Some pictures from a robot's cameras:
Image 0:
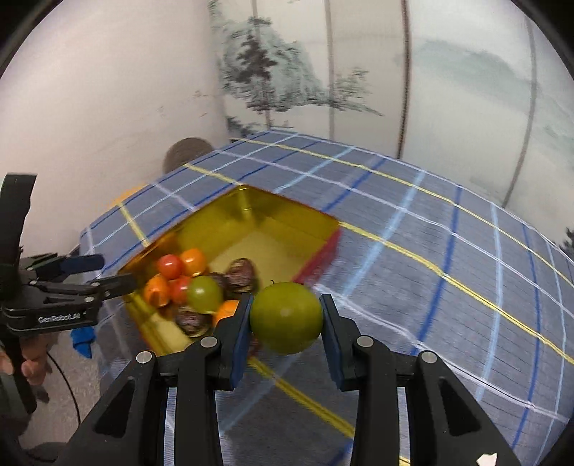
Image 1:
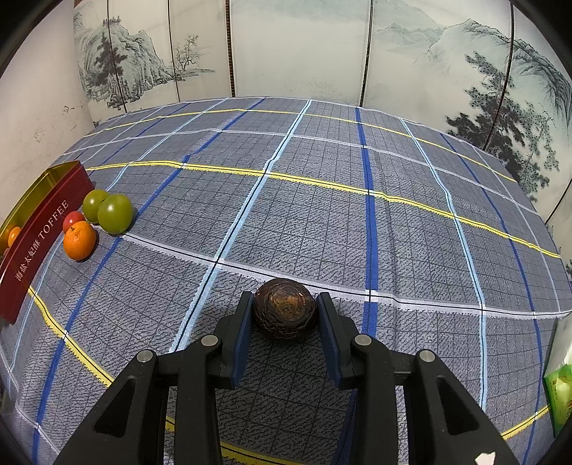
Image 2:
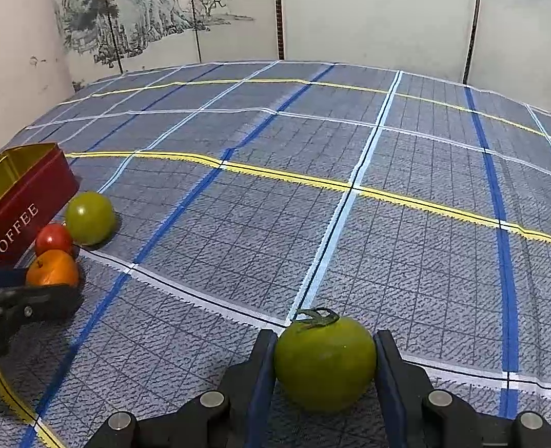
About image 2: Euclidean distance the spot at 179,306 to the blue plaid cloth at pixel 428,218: 0.153 m
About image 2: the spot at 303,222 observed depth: 0.186 m
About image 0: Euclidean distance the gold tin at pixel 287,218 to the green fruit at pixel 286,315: 0.231 m
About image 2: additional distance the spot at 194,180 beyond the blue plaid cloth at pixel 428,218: 0.056 m
